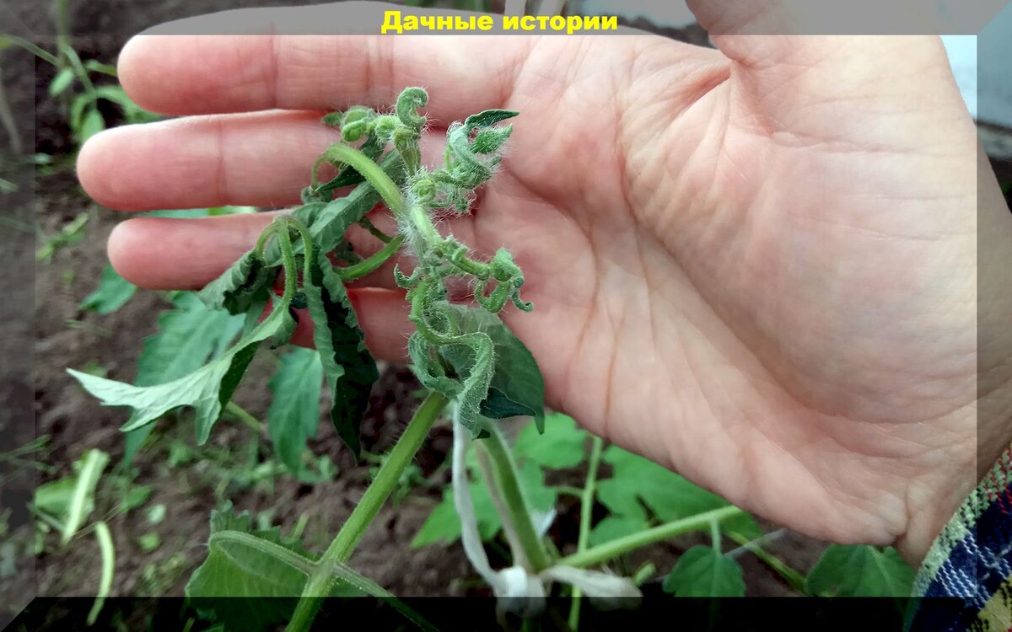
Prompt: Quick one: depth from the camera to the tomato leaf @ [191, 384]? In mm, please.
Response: 232 mm.

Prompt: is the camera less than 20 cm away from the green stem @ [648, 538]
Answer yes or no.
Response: No.

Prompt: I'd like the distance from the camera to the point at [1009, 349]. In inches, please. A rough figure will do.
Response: 9 in.

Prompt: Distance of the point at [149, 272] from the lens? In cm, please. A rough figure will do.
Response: 28 cm.

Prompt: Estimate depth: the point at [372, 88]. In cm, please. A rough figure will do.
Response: 26 cm.

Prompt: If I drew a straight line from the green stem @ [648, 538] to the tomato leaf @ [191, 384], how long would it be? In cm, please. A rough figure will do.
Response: 12 cm.

